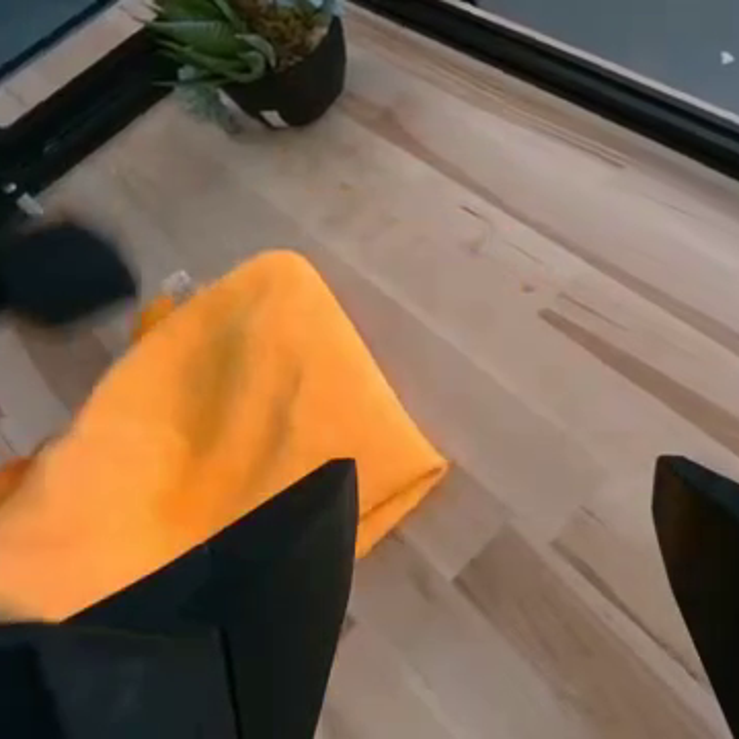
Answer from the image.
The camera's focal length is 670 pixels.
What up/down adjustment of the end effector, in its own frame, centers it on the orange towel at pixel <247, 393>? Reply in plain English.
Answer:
The gripper's vertical error to the orange towel at pixel <247, 393>, expressed in its own frame, is 0.053 meters down.
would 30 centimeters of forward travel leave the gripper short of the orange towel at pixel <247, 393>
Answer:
Nope.
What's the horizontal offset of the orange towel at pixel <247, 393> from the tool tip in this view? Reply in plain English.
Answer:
With respect to the gripper tips, the lateral displacement of the orange towel at pixel <247, 393> is 0.097 meters left.
